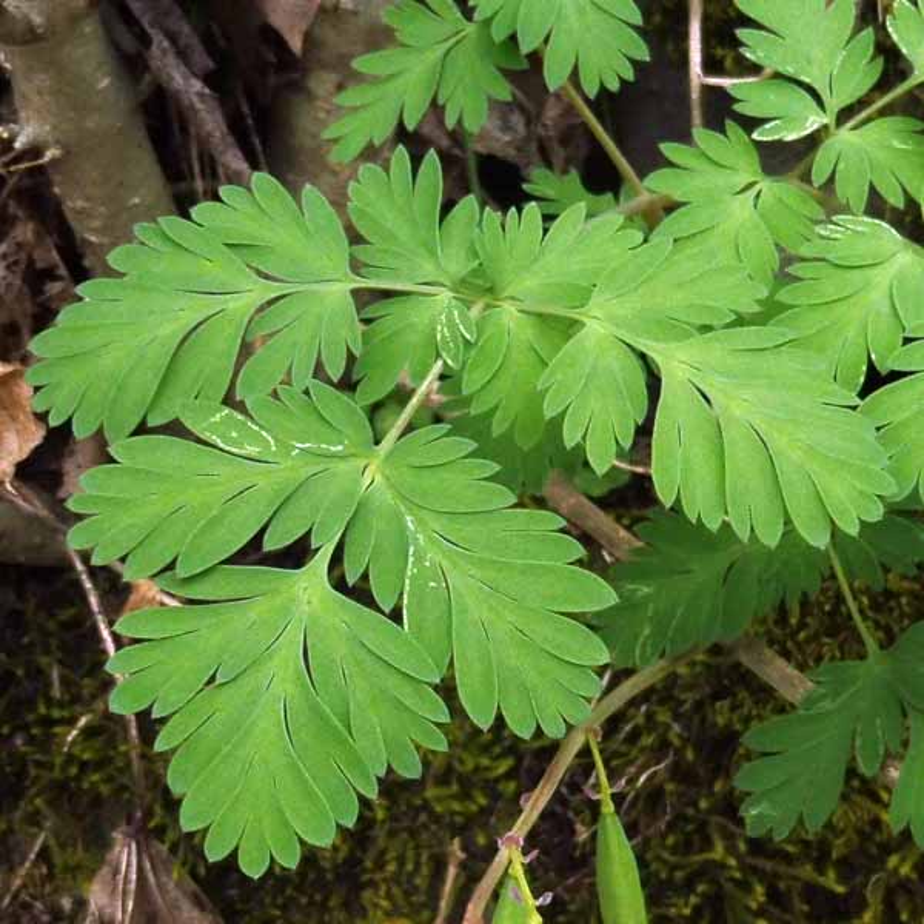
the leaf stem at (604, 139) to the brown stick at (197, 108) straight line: 8.8 cm
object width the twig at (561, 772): 0.3 cm
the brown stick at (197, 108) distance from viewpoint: 36.8 cm
